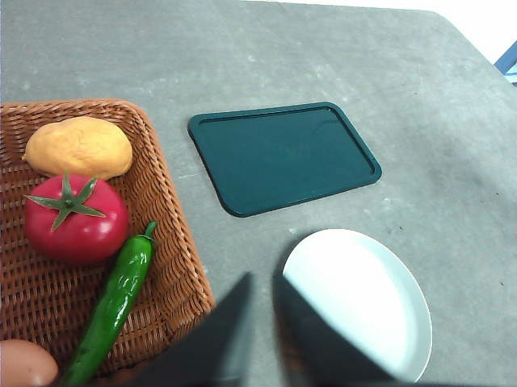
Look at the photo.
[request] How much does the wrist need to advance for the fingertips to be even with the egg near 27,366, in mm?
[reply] Close to 95 millimetres.
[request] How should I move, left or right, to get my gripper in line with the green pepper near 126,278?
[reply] Left for the green pepper near 126,278.
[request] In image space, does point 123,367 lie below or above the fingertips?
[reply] Point 123,367 appears below the fingertips in the photo.
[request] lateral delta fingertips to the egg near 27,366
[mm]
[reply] 168 millimetres to the left, more or less.
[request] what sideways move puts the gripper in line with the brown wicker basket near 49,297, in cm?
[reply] Close to 19.0 centimetres to the left.
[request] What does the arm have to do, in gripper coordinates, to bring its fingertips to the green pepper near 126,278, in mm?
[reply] Move 122 millimetres to the left, 111 millimetres down and 170 millimetres forward.
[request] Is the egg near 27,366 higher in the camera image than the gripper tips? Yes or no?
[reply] No.
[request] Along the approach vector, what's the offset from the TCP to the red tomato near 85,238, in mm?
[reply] 162 millimetres in the pointing direction.
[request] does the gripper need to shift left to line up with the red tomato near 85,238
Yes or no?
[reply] yes
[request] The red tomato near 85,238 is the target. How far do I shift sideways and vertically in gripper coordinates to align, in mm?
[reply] The alignment correction needed for the red tomato near 85,238 in gripper coordinates is 146 millimetres to the left and 67 millimetres down.
